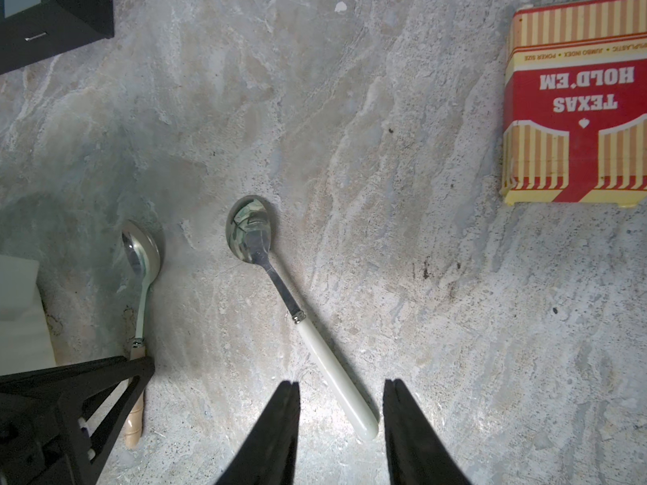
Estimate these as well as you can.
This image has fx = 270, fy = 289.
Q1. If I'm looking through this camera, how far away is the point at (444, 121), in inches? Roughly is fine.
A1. Roughly 7in.

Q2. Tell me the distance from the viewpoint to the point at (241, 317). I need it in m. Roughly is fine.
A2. About 0.21m.

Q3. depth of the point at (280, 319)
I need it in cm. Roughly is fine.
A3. About 20cm.

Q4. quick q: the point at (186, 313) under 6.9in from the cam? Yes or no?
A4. no

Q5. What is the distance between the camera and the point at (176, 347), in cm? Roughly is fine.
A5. Approximately 22cm.

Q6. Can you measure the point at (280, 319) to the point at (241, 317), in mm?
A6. Just about 31mm.

